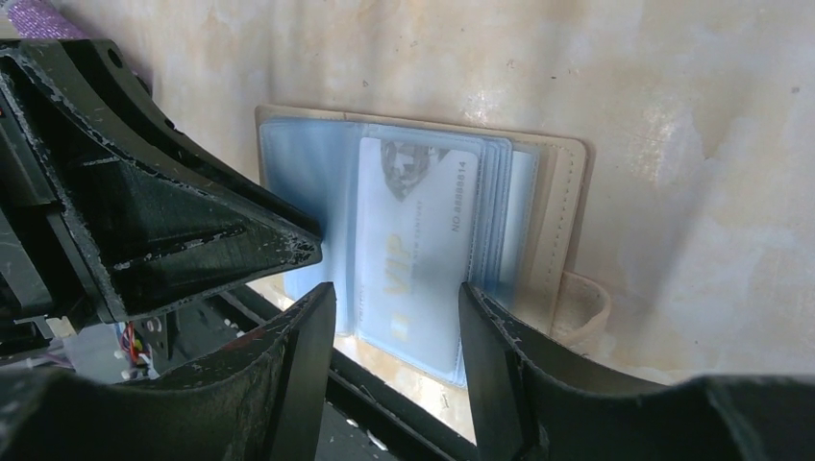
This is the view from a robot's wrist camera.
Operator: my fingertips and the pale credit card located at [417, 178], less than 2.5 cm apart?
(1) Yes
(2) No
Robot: 2
